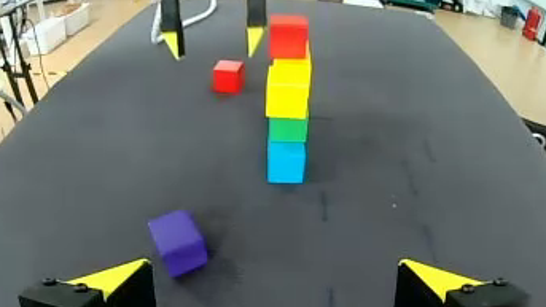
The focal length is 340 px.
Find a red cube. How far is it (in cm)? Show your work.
Pixel: (288, 31)
Opposite edges: (288, 16), (288, 58)
Size in pixels = 58 - 16 = 42 px
Real size ≈ 3.4 cm
Depth = focal length × real size / size in pixels = 340 × 3.4 / 42 = 27.5 cm
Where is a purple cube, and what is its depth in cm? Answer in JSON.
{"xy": [179, 242], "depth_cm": 19.5}
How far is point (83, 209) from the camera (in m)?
0.24
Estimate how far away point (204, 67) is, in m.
0.44
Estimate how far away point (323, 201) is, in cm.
26.7
